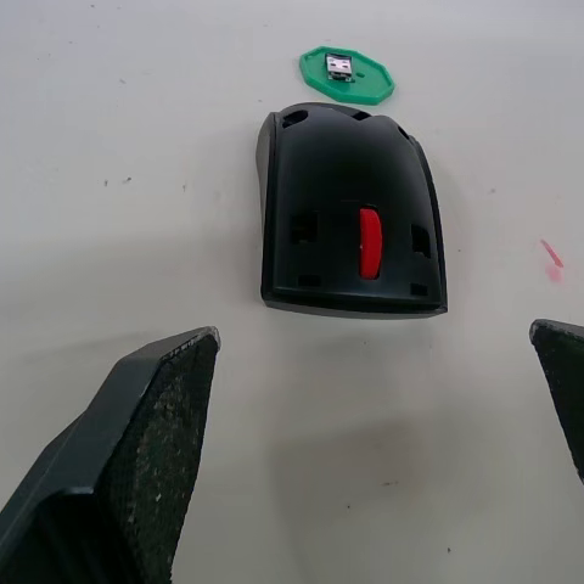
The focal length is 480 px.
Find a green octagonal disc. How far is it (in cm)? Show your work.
Pixel: (372, 85)
Edge pixels: (300, 69), (393, 82)
Size in pixels = sqrt((393 - 300)^2 + (82 - 69)^2) = 94 px
Actual size ≈ 4.5 cm
Distance = focal length * actual size / size in pixels = 480 * 4.5 / 94 = 23.0 cm
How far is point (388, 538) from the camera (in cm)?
10.6
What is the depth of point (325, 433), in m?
0.117
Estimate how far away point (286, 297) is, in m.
0.119
